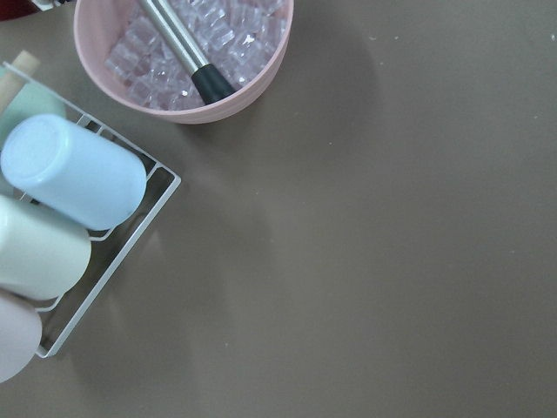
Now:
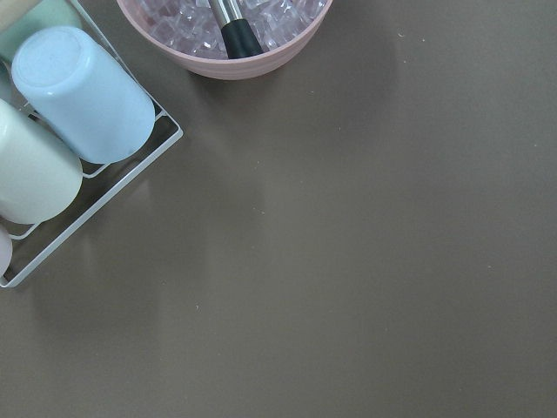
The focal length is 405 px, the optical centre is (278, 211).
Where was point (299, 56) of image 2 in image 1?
[277, 81]
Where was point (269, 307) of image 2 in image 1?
[294, 332]
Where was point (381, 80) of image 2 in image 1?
[361, 86]
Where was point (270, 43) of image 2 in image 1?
[241, 80]
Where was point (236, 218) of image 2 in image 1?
[245, 250]
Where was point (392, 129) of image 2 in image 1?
[382, 132]
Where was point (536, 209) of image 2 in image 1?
[547, 181]
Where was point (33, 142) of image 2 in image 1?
[35, 226]
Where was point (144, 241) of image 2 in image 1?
[163, 290]
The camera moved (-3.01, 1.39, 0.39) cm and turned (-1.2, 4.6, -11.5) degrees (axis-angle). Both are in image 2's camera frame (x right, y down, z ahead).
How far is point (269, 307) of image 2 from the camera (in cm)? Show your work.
In image 1: (294, 332)
Lens distortion: small
Corrected for the turn = (294, 332) rotated by (1.2, -4.6, 11.5) degrees = (238, 321)
Disparity in x = 238 - 269 = -31 px
Pixels from centre = 238 - 278 = -40 px
Depth = (focal length × move right - pixels from centre × move ahead) / disparity = (405 × (-3.01) - (-40) × 0.39) / (-31) = (-1219.05 - (-15.6)) / (-31) = -1203.45 / (-31) = 38.8 cm
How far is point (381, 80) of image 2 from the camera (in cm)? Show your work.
In image 1: (361, 86)
Lens distortion: small
Corrected for the turn = (361, 86) rotated by (1.2, -4.6, 11.5) degrees = (352, 94)
Disparity in x = 352 - 381 = -29 px
Pixels from centre = 352 - 278 = 74 px
Depth = (focal length × move right - pixels from centre × move ahead) / disparity = (405 × (-3.01) - 74 × 0.39) / (-29) = (-1219.05 - 28.86) / (-29) = -1247.91 / (-29) = 43.0 cm
